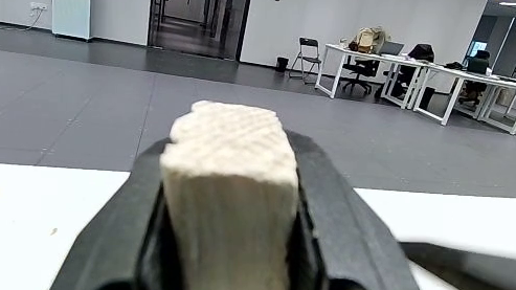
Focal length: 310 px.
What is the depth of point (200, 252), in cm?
6.4
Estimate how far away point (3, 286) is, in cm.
24.5
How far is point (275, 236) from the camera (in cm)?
6.2
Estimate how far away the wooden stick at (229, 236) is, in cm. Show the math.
Physical size ≈ 2.2 cm
Endpoints: (176, 236), (289, 236)
Size in the image = 289 − 176 = 113 px
Depth = focal length × physical size ÷ size in the image = 310 × 2.2 ÷ 113 = 6.0 cm
